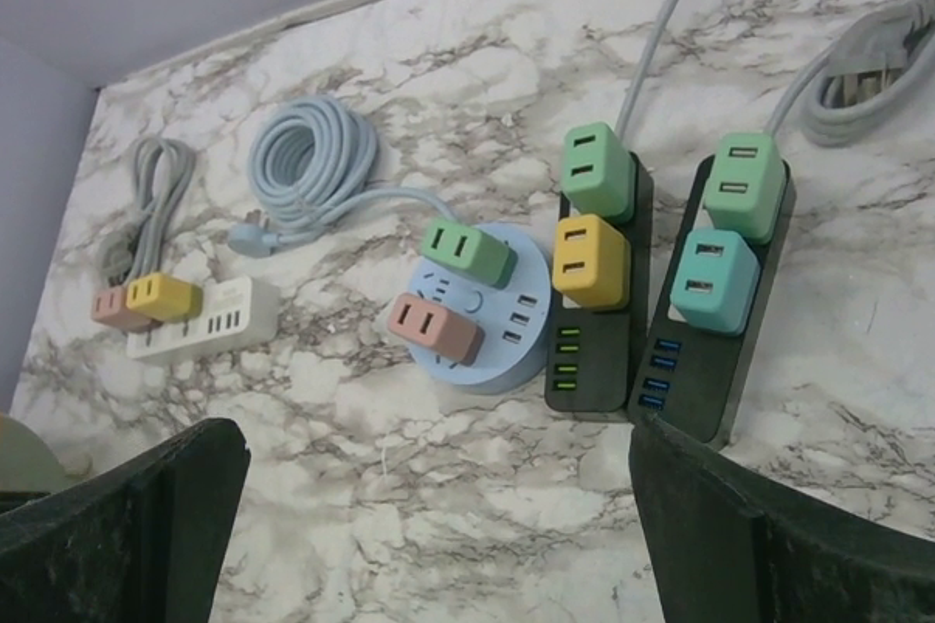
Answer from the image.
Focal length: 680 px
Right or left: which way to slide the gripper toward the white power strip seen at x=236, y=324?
left
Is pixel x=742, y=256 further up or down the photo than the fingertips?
up
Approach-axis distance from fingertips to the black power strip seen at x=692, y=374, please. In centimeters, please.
13.2
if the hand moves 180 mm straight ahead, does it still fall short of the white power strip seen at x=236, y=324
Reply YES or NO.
YES
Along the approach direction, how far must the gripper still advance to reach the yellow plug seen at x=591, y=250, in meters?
0.176
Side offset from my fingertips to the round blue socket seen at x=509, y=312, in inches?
1.5 right
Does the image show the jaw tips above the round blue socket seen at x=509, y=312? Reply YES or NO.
NO
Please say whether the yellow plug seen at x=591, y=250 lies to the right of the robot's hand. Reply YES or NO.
YES
